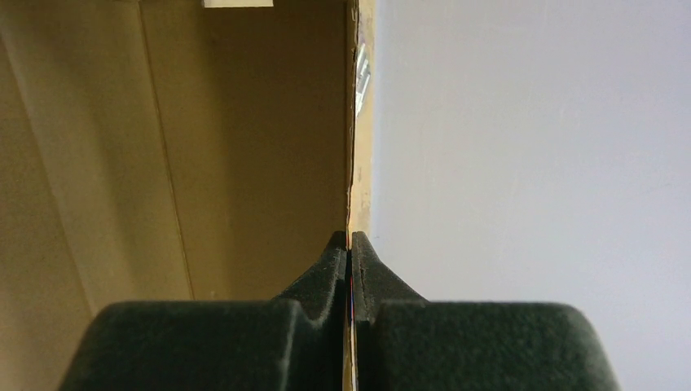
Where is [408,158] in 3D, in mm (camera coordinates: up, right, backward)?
(75, 98, -619)

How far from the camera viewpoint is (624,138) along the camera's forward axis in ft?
1.644

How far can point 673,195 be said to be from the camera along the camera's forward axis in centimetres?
51.0

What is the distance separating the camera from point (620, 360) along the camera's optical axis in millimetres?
620

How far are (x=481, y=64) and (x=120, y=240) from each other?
1.726 ft

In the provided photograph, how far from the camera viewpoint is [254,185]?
0.578ft

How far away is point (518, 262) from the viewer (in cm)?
61.8

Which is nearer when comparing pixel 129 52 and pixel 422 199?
pixel 129 52

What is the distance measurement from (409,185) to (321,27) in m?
0.512

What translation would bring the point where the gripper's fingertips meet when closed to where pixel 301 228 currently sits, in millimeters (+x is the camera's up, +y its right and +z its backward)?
(2, -23, -27)

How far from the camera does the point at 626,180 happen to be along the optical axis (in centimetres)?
51.9

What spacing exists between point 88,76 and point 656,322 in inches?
31.11

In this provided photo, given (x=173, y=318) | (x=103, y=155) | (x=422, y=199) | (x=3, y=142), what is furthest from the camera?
(x=422, y=199)

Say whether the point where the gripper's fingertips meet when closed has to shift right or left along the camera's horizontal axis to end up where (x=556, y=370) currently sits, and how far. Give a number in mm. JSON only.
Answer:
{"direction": "right", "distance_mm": 19}

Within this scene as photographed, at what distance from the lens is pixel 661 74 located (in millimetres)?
463

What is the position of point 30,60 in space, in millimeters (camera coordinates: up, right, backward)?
(48, -110, -120)

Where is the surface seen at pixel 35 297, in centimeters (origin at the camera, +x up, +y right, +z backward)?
(-3.5, -11.7, -12.9)

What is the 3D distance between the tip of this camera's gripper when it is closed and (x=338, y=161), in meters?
0.034

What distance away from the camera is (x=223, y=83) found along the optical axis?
0.160 m

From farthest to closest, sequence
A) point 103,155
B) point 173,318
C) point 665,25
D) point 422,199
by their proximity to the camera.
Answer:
point 422,199 > point 665,25 > point 103,155 > point 173,318

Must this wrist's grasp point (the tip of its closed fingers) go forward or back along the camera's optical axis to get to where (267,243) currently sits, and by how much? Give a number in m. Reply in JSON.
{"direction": "forward", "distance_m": 0.037}

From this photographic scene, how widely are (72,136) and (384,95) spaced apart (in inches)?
20.05

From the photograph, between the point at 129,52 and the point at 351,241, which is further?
the point at 129,52

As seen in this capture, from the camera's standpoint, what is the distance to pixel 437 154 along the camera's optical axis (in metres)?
0.599

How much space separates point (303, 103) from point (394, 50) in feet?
1.522

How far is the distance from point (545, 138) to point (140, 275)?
1.817 feet

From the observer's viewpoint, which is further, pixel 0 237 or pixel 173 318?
pixel 0 237
